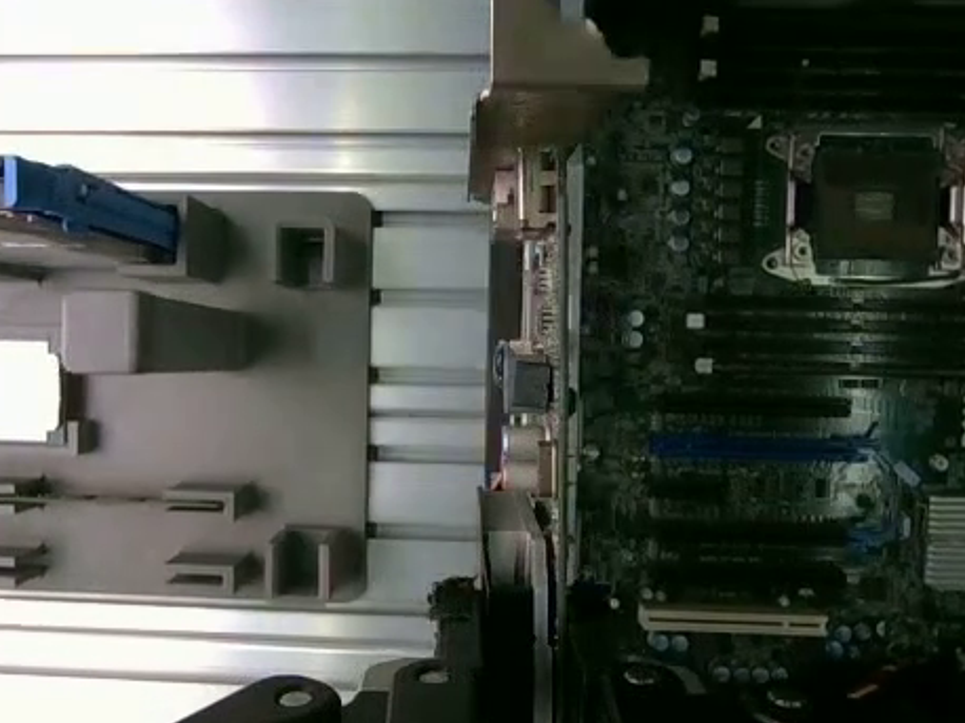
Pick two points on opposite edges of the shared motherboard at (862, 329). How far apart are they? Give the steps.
Physical size ≈ 25.7 cm
Opposite edges: (862, 121), (862, 662)
Apparent size = 662 − 121 = 541 px
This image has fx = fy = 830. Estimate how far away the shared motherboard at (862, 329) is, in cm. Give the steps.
Depth = focal length × physical size / apparent size = 830 × 25.7 / 541 = 39.4 cm
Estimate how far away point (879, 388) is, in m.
0.392
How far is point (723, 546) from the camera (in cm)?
39.8
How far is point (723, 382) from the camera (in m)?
0.394
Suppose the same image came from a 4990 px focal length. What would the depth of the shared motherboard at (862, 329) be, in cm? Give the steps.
Depth = focal length × physical size / apparent size = 4990 × 25.7 / 541 = 237.0 cm
